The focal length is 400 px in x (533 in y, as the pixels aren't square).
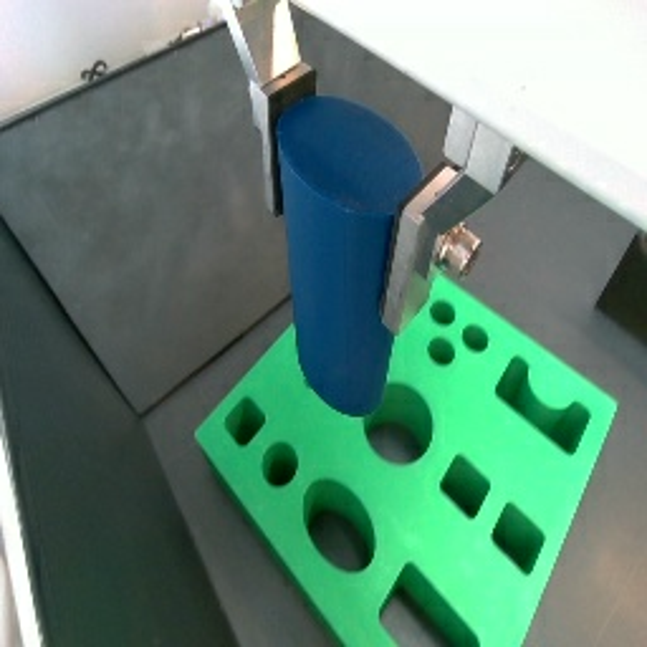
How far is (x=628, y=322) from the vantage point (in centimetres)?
38.2

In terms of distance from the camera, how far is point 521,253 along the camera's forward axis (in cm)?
44.2

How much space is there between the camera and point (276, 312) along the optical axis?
41.9cm

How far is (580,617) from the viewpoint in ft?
0.901

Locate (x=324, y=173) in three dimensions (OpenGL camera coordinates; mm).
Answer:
(3, 36, -122)

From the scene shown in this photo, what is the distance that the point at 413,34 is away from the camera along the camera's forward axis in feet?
0.249

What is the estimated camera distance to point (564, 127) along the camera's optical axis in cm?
6.3

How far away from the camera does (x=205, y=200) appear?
383 millimetres

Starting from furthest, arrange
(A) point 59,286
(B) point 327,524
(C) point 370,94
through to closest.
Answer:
(C) point 370,94 > (A) point 59,286 > (B) point 327,524

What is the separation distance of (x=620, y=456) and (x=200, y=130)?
43.1 cm

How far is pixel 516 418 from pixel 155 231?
32.9 centimetres

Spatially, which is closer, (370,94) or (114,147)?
(114,147)

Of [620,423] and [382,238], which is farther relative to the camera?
[620,423]

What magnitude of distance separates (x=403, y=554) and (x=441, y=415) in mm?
84

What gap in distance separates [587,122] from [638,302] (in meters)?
0.403

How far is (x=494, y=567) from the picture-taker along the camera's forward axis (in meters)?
0.247

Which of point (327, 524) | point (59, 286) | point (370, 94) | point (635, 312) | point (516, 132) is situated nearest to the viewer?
point (516, 132)

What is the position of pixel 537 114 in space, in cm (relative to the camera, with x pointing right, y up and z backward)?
(3.6, 2.6, -6.5)

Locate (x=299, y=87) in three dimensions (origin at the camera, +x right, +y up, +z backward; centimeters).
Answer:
(-0.6, 6.5, -14.2)

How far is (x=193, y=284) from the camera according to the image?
0.381 metres

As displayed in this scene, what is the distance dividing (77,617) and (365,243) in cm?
17.6

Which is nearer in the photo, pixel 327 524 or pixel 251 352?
pixel 327 524

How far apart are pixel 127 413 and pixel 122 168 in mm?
164
